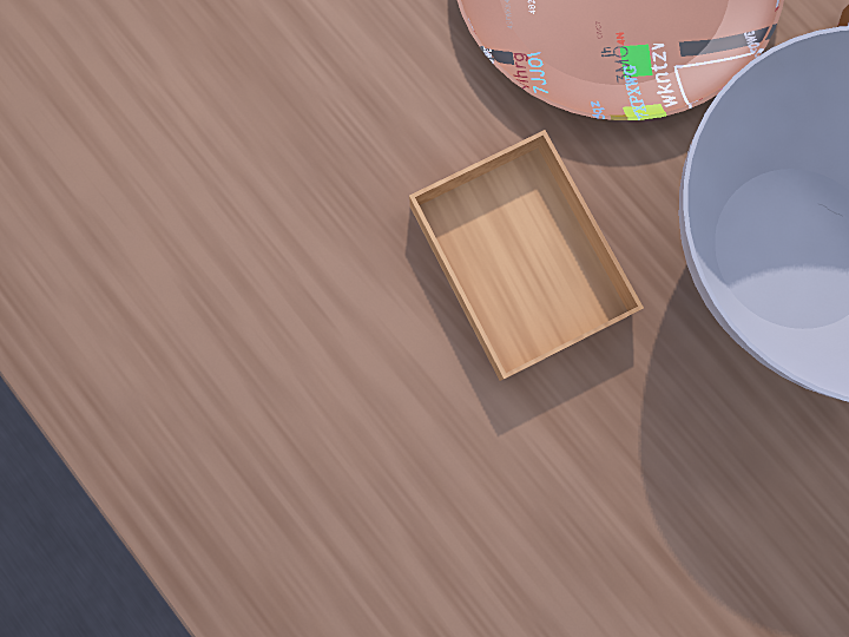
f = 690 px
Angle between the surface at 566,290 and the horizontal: 0°
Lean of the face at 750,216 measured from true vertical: 90°
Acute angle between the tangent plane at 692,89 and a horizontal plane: 24°
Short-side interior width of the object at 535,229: 0.057 meters
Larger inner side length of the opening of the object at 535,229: 0.077 meters
